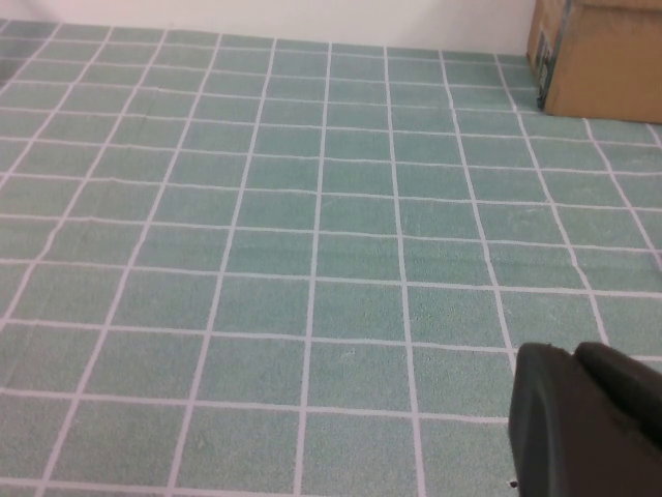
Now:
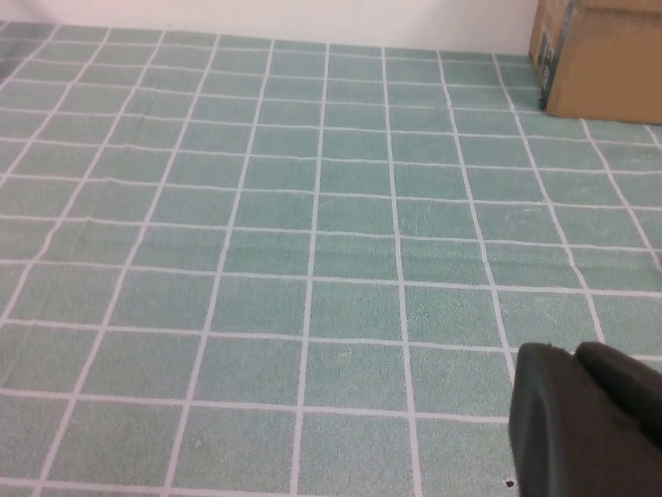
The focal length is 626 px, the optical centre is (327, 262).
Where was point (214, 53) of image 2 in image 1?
[216, 52]
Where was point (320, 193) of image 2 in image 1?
[322, 192]
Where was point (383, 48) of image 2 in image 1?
[385, 47]
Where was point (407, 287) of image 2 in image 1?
[410, 287]
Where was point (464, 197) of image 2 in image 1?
[467, 197]
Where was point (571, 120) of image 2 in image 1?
[573, 120]
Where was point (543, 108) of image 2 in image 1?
[541, 107]
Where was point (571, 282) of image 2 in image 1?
[574, 282]
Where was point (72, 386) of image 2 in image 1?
[75, 386]
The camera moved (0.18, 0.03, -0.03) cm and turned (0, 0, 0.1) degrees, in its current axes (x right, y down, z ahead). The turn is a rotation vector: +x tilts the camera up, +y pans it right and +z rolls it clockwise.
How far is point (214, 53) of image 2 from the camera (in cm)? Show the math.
Match in image 1: (216, 52)
Lens distortion: small
Without the rotation = (216, 52) rotated by (0, 0, -0.1) degrees = (216, 52)
Disparity in x = 216 - 214 = 2 px, too small to triangulate
Estimated depth ≈ 56.8 cm
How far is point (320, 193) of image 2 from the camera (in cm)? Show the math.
Match in image 1: (322, 192)
Lens distortion: small
Without the rotation = (322, 192) rotated by (0, 0, -0.1) degrees = (322, 192)
Disparity in x = 322 - 320 = 2 px, too small to triangulate
Estimated depth ≈ 40.9 cm
